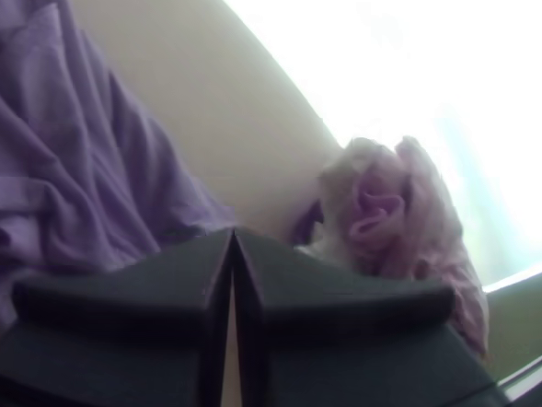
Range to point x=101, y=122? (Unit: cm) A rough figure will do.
18 centimetres
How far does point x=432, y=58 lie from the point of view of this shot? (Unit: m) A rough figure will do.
0.45 metres
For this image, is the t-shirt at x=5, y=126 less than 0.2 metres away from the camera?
yep
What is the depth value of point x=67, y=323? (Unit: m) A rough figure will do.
0.04 metres
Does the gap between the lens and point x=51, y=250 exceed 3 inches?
yep
